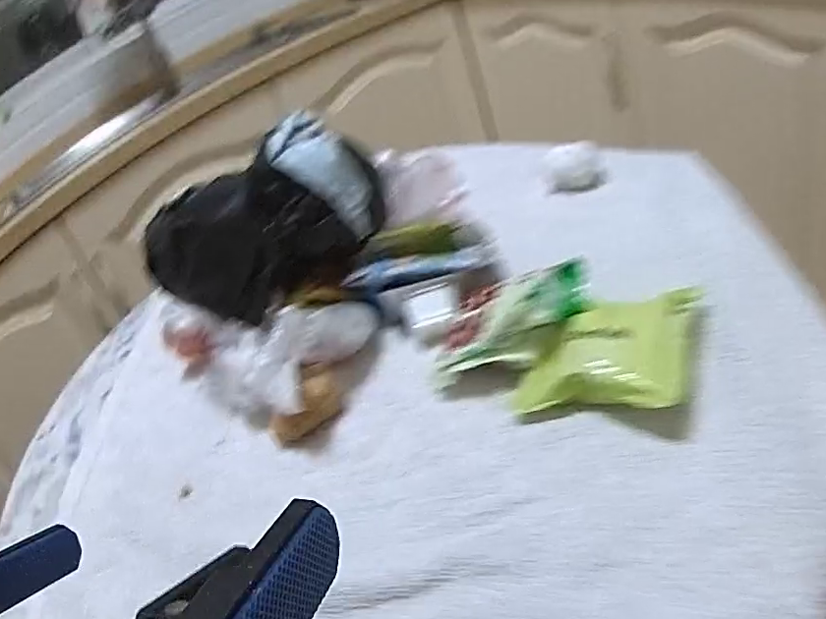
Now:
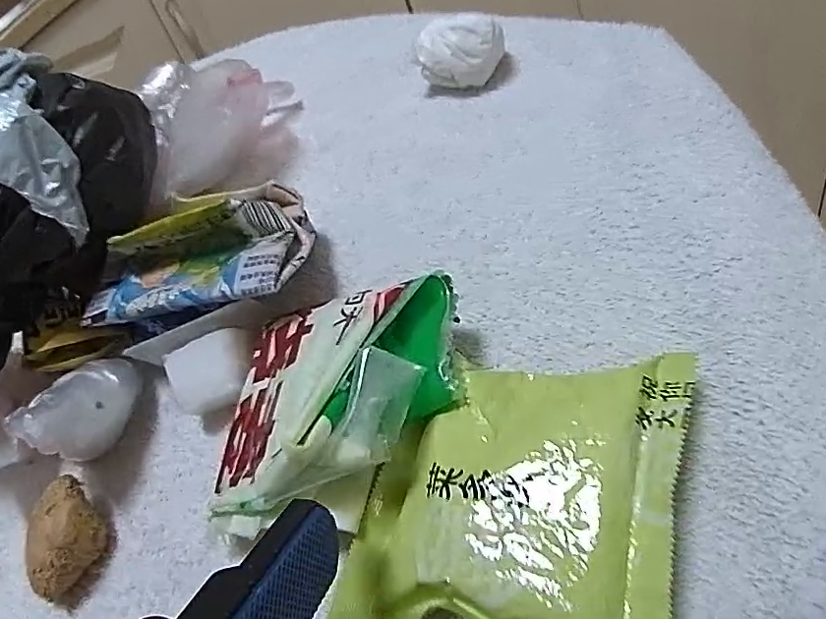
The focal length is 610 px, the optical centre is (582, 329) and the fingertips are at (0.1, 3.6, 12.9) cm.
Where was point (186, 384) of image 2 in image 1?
[421, 313]
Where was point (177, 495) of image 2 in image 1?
[401, 378]
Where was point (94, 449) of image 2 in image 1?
[346, 350]
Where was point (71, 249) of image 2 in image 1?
[354, 241]
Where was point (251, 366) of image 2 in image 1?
[464, 306]
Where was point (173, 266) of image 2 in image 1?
[414, 255]
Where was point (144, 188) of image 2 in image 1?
[389, 216]
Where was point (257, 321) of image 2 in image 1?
[465, 286]
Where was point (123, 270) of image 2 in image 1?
[379, 256]
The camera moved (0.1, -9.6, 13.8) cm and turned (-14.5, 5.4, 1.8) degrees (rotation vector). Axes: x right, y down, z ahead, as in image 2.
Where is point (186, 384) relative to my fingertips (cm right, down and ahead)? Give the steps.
In image 1: (421, 313)
Lens distortion: large, but it has little effect on this depth
Without the rotation = (421, 313) rotated by (14.5, -5.4, -1.8) degrees = (347, 157)
Parallax in y = 157 − 384 = -227 px
Pixels from centre = 157 − 329 = -172 px
Depth = (focal length × move down − pixels from centre × move ahead) / parallax = (610 × (-9.6) − (-172) × 13.8) / (-227) = (-5856 − (-2373.6)) / (-227) = -3482.4 / (-227) = 15.3 cm
Right of the camera ≈ -11.7 cm
Down from the camera ≈ 1.6 cm
From the fingertips = (right, down, depth) − fingertips = (-11.7, 1.6, 15.3) − (0.1, 3.6, 12.9) = (-11.8, -2.0, 2.4) cm
Between the fingers? no
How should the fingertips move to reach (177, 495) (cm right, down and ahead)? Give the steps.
In image 1: (401, 378)
Lens distortion: too large to triangulate
Depth ≈ 14.8 cm
Right of the camera ≈ -12.1 cm
Down from the camera ≈ 5.0 cm
From the fingertips = (right, down, depth) − fingertips = (-12.1, 5.0, 14.8) − (0.1, 3.6, 12.9) = (-12.2, 1.4, 1.9) cm
Between the fingers? no
